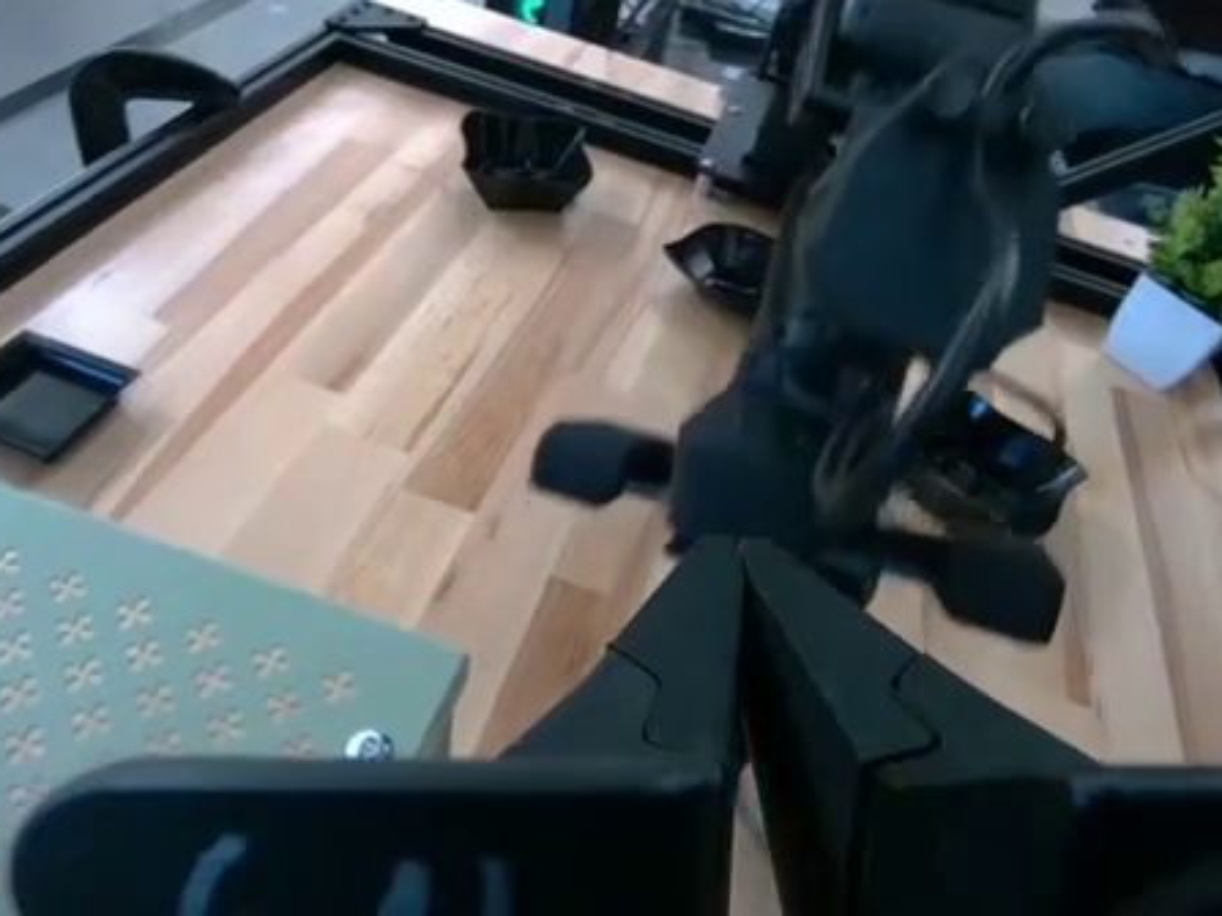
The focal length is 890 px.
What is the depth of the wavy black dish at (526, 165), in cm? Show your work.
True span: about 8.4 cm
Edges: (466, 158), (589, 165)
Apparent span = sqrt((589 - 466)^2 + (165 - 158)^2) = 123 px
Distance from the camera = focal length * true span / apparent span = 890 * 8.4 / 123 = 60.8 cm
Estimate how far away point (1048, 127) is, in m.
0.22
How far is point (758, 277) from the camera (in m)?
0.58
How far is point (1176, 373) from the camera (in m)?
0.61
